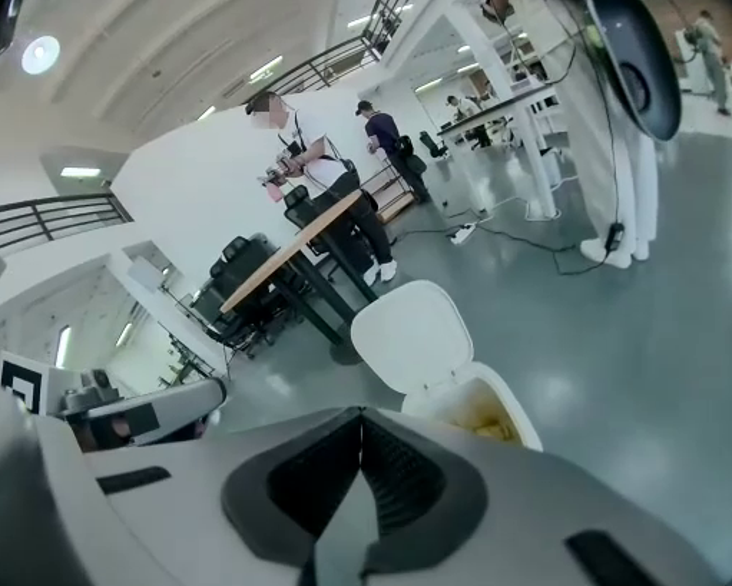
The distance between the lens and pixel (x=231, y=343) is 273 cm.
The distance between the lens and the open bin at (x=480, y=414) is 47 cm.
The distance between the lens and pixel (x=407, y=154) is 233 cm.
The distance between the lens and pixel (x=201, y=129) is 223 cm.
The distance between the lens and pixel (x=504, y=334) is 79 cm.
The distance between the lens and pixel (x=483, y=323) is 90 cm.
